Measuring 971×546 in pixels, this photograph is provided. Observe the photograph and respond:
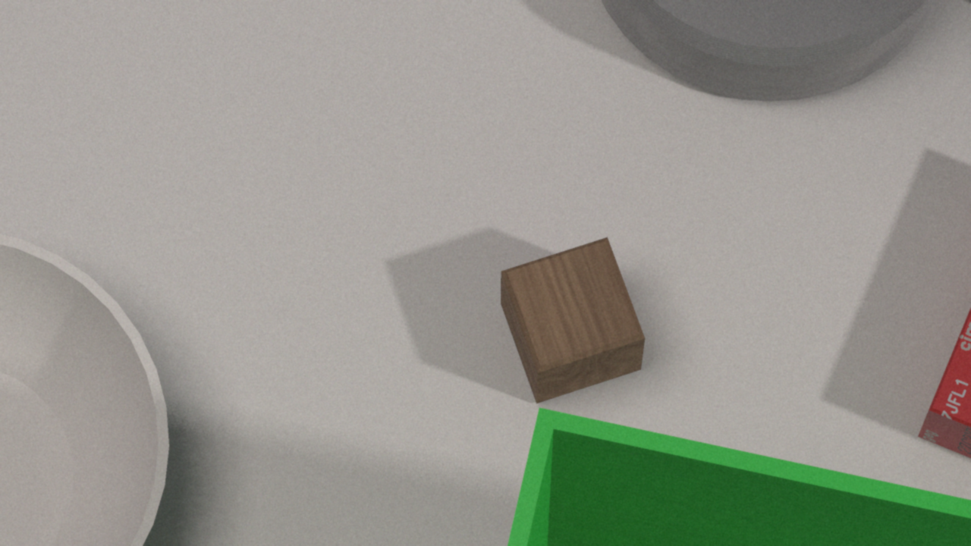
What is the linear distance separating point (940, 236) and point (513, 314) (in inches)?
5.19

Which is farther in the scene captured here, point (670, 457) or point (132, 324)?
point (132, 324)

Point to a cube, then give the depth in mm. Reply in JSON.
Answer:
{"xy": [572, 320], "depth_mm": 969}

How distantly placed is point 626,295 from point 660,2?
0.293ft

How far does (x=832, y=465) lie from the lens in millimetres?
988

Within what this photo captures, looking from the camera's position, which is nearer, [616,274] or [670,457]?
[670,457]

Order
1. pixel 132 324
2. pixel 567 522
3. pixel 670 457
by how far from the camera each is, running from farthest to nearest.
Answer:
pixel 132 324 → pixel 567 522 → pixel 670 457

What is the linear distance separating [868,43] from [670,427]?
0.12m

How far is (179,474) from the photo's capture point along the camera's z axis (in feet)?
3.24

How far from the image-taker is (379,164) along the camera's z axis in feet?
3.34

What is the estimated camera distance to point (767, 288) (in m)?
1.01

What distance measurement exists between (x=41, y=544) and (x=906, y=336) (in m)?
0.26

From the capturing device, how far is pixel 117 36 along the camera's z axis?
1033 mm

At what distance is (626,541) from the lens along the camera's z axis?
2.937 ft

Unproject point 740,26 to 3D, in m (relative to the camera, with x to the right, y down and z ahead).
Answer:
(0.074, -0.071, 0.995)

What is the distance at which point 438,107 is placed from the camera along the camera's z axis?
3.362 feet

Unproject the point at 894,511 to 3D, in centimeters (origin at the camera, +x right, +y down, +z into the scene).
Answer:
(9.7, 5.7, 81.6)

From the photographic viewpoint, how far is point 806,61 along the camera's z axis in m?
0.99
